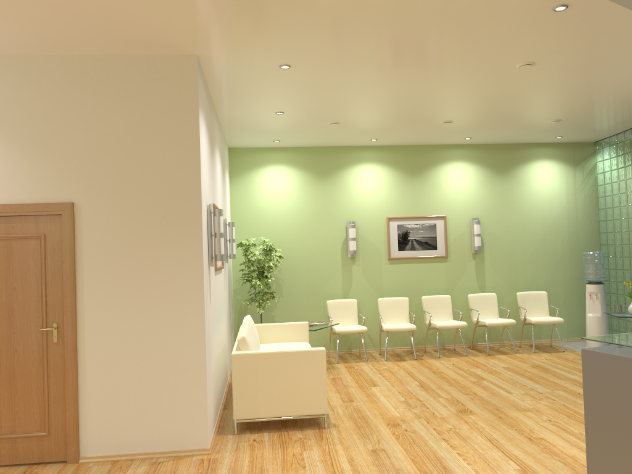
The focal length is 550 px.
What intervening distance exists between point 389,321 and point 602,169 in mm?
4406

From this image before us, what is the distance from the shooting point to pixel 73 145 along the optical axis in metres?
4.52

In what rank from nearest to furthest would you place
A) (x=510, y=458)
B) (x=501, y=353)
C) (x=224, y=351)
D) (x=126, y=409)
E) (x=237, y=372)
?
(x=510, y=458) < (x=126, y=409) < (x=237, y=372) < (x=224, y=351) < (x=501, y=353)

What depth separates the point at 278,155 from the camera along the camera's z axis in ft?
28.8

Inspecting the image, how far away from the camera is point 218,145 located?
659 centimetres

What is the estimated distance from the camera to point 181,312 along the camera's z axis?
4.56m

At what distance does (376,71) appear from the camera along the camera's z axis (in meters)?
5.23

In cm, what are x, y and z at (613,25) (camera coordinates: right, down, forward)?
(235, -167, 432)

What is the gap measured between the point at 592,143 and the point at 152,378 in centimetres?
819

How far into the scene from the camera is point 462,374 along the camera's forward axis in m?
7.08

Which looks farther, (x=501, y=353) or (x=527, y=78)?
(x=501, y=353)

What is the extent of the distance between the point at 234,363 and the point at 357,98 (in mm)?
3174

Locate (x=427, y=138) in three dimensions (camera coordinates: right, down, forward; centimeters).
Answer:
(173, -153, 851)

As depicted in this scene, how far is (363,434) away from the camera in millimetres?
4885

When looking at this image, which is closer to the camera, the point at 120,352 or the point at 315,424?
the point at 120,352

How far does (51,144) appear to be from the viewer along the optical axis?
4.50 meters

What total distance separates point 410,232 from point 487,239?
1.31 meters

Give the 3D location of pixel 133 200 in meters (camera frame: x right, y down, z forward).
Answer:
(-1.52, -0.30, 4.55)

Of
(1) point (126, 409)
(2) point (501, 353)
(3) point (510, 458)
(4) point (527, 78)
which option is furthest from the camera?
(2) point (501, 353)

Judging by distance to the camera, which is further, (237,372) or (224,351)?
(224,351)

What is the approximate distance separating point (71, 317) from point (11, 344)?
53 centimetres

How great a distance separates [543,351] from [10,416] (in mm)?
7181

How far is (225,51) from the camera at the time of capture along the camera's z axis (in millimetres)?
4591
